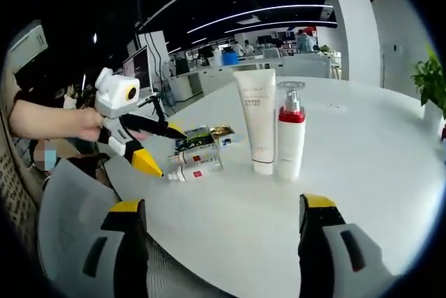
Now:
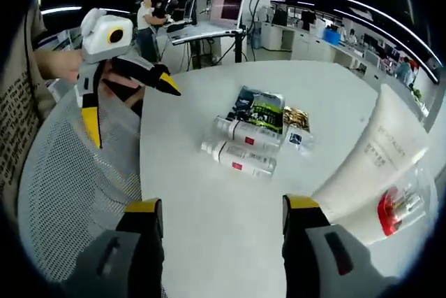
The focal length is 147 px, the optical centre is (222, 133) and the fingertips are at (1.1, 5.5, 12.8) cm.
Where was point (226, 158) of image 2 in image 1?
[187, 172]
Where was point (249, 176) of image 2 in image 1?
[209, 176]
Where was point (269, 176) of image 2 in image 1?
[220, 167]
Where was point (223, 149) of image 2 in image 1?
[182, 168]
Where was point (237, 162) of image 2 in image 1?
[196, 170]
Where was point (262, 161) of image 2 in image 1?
[210, 161]
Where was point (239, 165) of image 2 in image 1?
[198, 172]
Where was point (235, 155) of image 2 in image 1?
[192, 167]
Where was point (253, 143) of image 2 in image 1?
[199, 158]
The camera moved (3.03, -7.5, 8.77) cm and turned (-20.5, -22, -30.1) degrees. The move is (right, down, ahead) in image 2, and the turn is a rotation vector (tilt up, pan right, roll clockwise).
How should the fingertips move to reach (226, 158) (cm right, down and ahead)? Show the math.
In image 1: (187, 172)
Lens distortion: small
Corrected for the turn = (187, 172) rotated by (20.5, 22, 30.1) degrees = (242, 113)
Parallax in y = 113 − 158 = -45 px
Pixels from centre = 113 − 133 = -20 px
Depth = (focal length × move down − pixels from centre × move ahead) / parallax = (147 × (-7.5) − (-20) × 8.77) / (-45) = (-1102.5 − (-175.4)) / (-45) = -927.1 / (-45) = 20.6 cm
Right of the camera = (x − centre x) × depth / focal length = (226 − 222) × 20.6 / 147 = 0.6 cm
Down from the camera = (y − centre y) × depth / focal length = (158 − 133) × 20.6 / 147 = 3.5 cm
From the fingertips = (right, down, depth) − fingertips = (0.6, 3.5, 20.6) − (1.1, 5.5, 12.8) = (-0.5, -2.0, 7.8) cm
Between the fingers? no
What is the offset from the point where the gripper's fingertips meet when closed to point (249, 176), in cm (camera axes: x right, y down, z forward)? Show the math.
In image 1: (209, 176)
Lens distortion: small
Corrected for the turn = (209, 176) rotated by (20.5, 22, 30.1) degrees = (258, 127)
Parallax in y = 127 − 176 = -49 px
Pixels from centre = 127 − 133 = -6 px
Depth = (focal length × move down − pixels from centre × move ahead) / parallax = (147 × (-7.5) − (-6) × 8.77) / (-49) = (-1102.5 − (-52.62)) / (-49) = -1049.88 / (-49) = 21.4 cm
Right of the camera ≈ 4.1 cm
Down from the camera ≈ 6.5 cm
From the fingertips = (right, down, depth) − fingertips = (4.1, 6.5, 21.4) − (1.1, 5.5, 12.8) = (3.0, 1.0, 8.6) cm
Between the fingers? no
